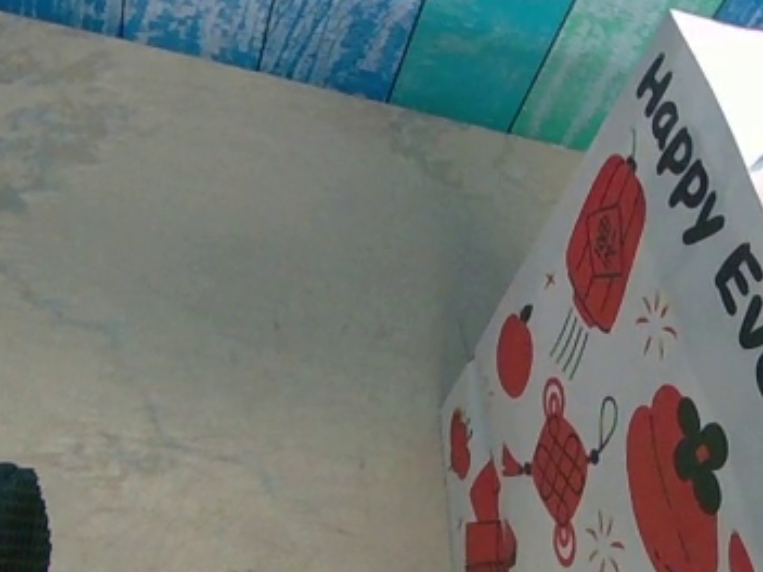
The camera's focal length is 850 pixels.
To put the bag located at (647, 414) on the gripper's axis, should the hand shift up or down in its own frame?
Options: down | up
down

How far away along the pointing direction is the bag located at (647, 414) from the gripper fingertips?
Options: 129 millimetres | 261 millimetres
129 millimetres

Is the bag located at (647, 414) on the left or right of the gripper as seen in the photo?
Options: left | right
right

